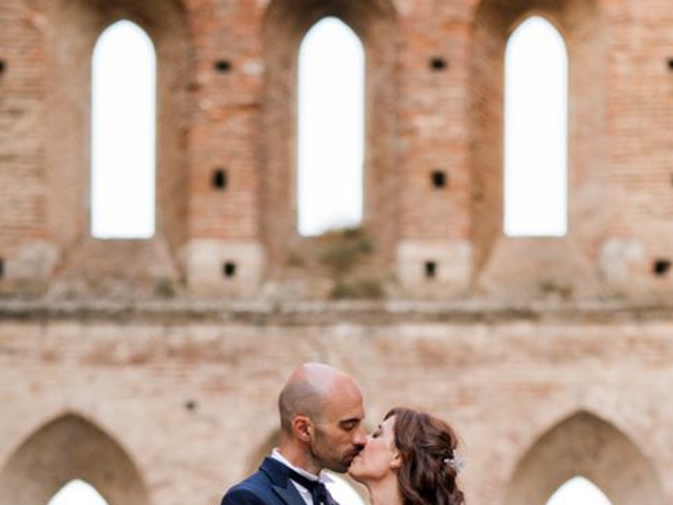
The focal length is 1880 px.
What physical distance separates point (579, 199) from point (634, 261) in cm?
88

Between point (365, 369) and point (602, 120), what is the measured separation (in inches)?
130

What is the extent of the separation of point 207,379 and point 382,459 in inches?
431

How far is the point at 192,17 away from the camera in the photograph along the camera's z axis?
1800cm

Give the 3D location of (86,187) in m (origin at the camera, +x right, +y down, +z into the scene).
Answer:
(-2.44, -0.63, 18.45)

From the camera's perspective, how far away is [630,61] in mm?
17785

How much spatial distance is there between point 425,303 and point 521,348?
3.20 ft

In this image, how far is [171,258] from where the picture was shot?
18.0 metres

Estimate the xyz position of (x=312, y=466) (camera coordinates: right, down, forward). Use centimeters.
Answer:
(-8, 74, 652)

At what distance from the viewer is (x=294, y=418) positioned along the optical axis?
6.35m

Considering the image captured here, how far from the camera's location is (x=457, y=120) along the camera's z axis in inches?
699

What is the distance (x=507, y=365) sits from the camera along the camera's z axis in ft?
56.3

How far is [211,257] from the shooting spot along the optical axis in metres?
17.8

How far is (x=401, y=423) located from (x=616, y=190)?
11482 millimetres

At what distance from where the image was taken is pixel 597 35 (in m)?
18.0

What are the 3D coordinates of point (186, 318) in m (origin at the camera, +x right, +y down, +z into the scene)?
(-1.38, 0.61, 17.37)

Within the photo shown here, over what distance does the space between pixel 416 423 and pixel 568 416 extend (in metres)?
10.9

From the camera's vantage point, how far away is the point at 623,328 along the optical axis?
17142 millimetres
